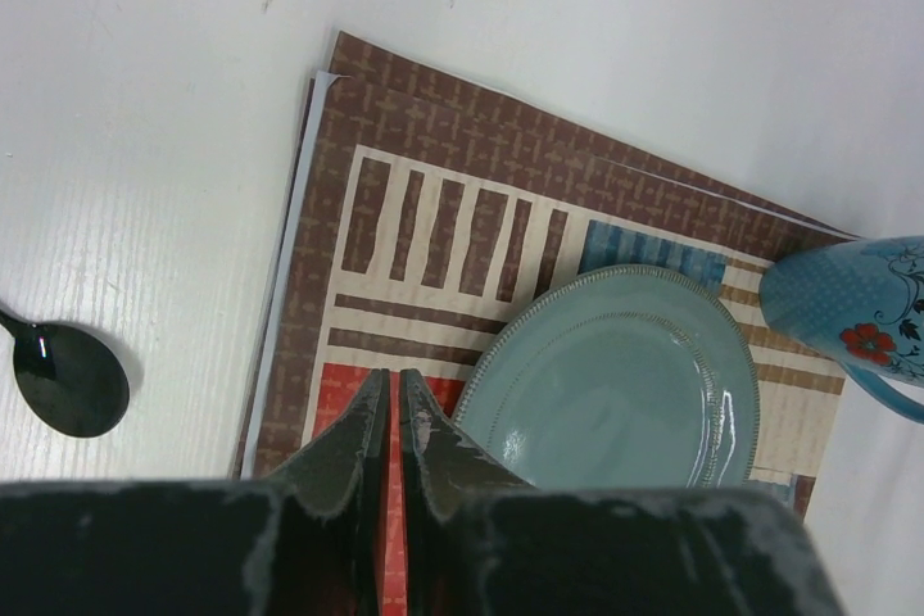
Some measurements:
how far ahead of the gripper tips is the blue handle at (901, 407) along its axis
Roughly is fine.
The blue handle at (901, 407): 0.09 metres.
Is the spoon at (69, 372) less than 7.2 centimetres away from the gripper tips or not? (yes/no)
no
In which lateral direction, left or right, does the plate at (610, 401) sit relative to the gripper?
Right.
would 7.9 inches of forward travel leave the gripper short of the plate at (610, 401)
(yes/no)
no
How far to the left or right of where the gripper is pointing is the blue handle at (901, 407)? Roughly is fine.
Probably 0.31 metres to the right.
